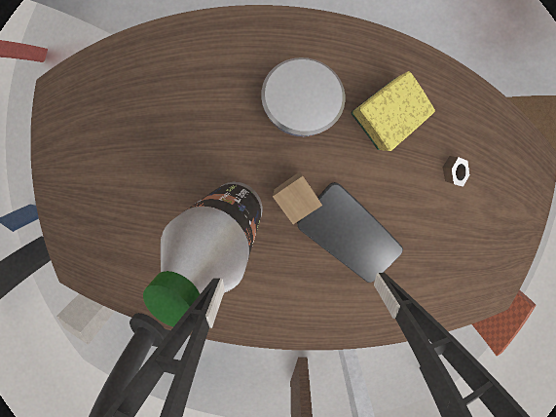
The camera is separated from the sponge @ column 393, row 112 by 18 cm.
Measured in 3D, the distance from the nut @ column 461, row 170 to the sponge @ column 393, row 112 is 16 cm.
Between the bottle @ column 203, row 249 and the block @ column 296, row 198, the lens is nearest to the bottle.
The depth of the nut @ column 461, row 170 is 22 cm.
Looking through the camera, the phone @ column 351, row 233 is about 25 cm away.
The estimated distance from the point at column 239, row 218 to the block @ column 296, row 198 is 8 cm.
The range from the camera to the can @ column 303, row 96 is 18 cm.
